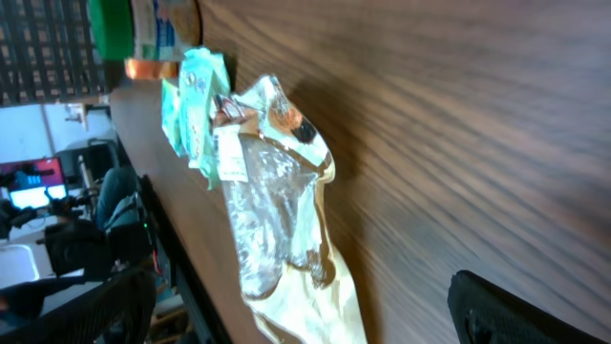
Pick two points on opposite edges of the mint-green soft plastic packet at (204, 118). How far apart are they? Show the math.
Real size ≈ 12.4 cm
Edges: (204, 48), (204, 176)
Apparent size = 176 − 48 = 128 px
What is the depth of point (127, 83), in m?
0.644
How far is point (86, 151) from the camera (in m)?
2.784
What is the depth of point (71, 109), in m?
3.158
